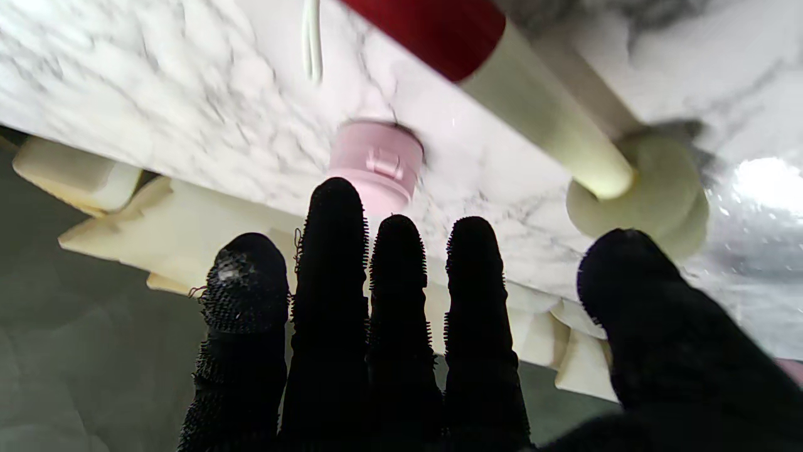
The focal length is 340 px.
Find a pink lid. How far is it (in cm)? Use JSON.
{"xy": [377, 151], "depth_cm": 21.8}
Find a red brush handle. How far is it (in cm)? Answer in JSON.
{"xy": [450, 30], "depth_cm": 10.9}
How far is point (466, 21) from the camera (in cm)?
10.8
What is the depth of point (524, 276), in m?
0.566
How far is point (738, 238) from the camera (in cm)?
26.3
